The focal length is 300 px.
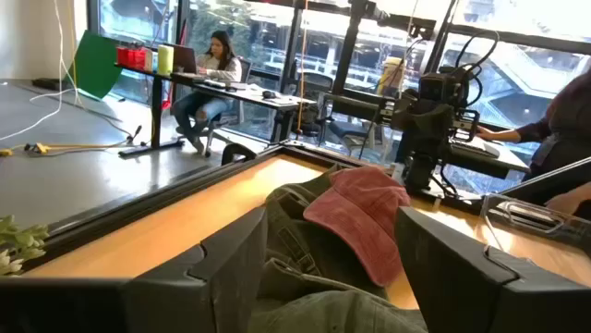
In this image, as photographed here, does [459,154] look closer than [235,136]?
Yes

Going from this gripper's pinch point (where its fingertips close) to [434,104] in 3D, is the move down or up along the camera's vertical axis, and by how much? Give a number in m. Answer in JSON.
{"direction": "up", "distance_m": 0.145}

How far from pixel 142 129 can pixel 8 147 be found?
1186 millimetres

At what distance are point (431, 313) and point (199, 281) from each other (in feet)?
0.20

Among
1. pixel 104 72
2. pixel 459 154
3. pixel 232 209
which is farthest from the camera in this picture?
pixel 104 72

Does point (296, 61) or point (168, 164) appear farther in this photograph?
point (296, 61)

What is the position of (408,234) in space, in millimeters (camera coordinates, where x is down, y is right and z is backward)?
(20, 34, -92)

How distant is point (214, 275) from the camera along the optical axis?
0.206 ft

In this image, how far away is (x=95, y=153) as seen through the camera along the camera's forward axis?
2.71m

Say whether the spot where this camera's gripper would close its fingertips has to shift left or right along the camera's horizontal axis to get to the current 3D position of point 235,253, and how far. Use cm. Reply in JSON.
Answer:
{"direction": "left", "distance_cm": 2.6}

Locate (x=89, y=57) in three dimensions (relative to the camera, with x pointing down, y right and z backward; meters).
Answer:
(-1.542, -2.889, -4.085)

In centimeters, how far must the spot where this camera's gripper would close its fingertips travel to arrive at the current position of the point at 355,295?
18.5

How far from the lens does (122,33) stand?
4250 millimetres

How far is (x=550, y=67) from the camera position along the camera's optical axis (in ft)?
9.73

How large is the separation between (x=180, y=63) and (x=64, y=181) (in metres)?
1.27

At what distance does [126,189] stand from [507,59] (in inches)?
148.80

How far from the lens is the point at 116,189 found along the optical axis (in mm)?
2199

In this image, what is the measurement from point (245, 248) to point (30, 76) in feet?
18.42

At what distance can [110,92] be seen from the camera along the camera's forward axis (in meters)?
4.30

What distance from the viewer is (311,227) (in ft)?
1.31

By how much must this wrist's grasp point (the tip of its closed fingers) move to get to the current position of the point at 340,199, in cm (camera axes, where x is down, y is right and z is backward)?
(2.3, 4.9, -31.6)

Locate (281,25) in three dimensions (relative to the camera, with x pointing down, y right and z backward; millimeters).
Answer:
(-1733, -207, -3584)

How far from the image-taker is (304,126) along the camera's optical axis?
2.89 metres

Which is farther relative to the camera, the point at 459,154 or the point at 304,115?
the point at 304,115

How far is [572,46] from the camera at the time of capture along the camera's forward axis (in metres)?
2.88

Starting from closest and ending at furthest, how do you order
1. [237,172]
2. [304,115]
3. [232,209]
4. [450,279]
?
[450,279]
[232,209]
[237,172]
[304,115]

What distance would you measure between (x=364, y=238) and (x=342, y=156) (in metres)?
0.51
